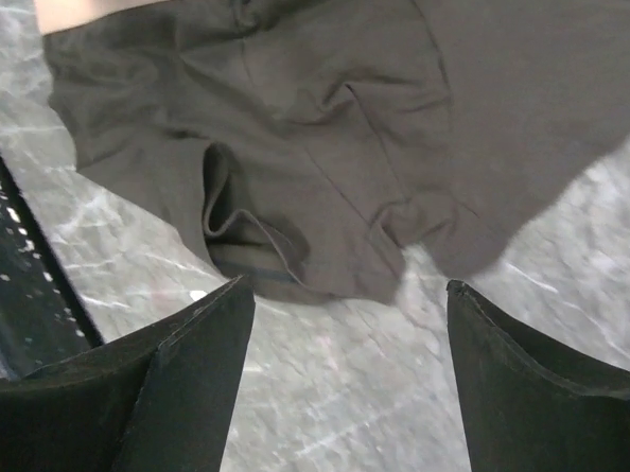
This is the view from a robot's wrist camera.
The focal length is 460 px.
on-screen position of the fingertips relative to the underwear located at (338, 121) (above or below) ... below
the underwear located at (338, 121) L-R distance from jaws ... 0.9 cm left
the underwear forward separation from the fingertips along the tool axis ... 13.0 cm
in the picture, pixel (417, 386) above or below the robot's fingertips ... below
